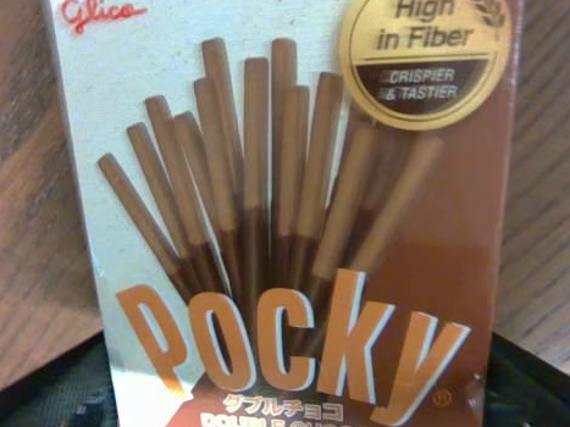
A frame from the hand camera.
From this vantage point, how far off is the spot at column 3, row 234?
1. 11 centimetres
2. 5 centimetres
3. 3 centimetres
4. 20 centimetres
1
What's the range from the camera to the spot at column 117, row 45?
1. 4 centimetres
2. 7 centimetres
2
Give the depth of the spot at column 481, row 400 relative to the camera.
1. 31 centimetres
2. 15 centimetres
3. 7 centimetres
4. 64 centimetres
3
